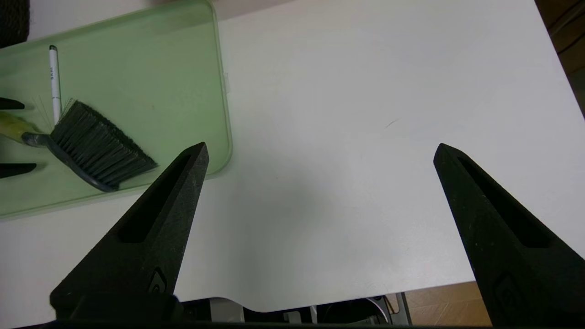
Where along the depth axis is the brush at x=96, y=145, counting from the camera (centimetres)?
It's about 35.5 centimetres away.
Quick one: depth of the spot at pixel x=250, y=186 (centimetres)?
Roughly 36.9 centimetres.
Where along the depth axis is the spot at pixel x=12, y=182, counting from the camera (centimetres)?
The depth is 41.8 centimetres.
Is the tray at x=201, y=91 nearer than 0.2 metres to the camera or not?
no
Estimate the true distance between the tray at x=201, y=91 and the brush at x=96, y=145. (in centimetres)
Close to 14.5 centimetres.
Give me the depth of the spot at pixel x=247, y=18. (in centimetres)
41.7 centimetres from the camera.
